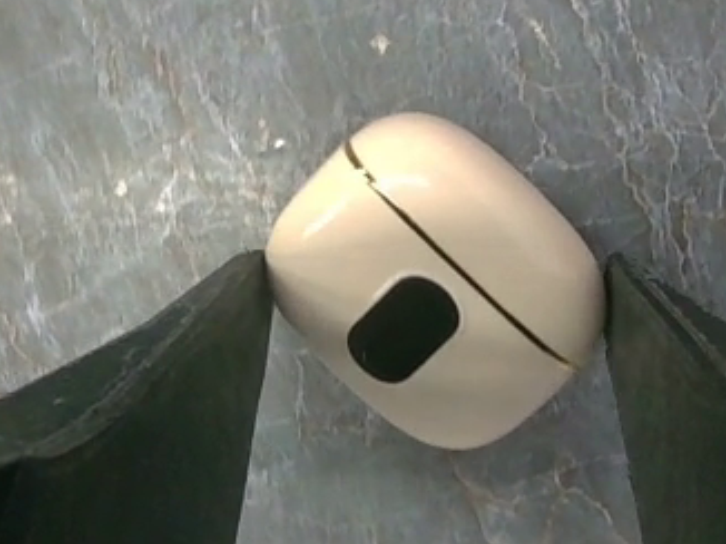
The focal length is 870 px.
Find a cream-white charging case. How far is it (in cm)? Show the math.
Pixel: (439, 284)
Endpoints: (322, 168), (551, 396)
Span in pixels = √((551 − 322)² + (396 − 168)²) = 323 px
Actual span ≈ 5.1 cm
Distance = focal length × actual span ÷ span in pixels = 870 × 5.1 ÷ 323 = 13.7 cm
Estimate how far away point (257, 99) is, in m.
0.154
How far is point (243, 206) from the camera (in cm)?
15.7
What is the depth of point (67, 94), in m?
0.156
